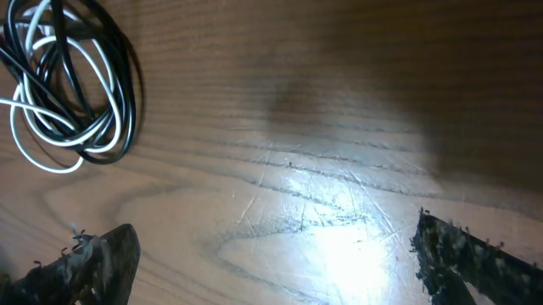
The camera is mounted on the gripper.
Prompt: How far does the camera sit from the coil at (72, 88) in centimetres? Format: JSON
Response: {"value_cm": 17.9}

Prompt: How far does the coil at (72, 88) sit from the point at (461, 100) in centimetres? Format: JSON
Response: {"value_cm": 21.7}

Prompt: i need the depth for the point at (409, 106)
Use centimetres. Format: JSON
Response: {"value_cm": 11.2}

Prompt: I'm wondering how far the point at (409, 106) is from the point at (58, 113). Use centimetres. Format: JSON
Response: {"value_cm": 21.1}

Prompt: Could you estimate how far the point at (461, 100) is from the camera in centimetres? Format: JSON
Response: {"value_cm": 10.4}

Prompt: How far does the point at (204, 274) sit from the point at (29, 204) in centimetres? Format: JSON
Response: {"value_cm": 20.8}

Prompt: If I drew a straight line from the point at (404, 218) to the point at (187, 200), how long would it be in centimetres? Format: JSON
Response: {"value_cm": 12.5}

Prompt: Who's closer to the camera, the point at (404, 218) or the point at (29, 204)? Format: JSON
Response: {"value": "point at (404, 218)"}

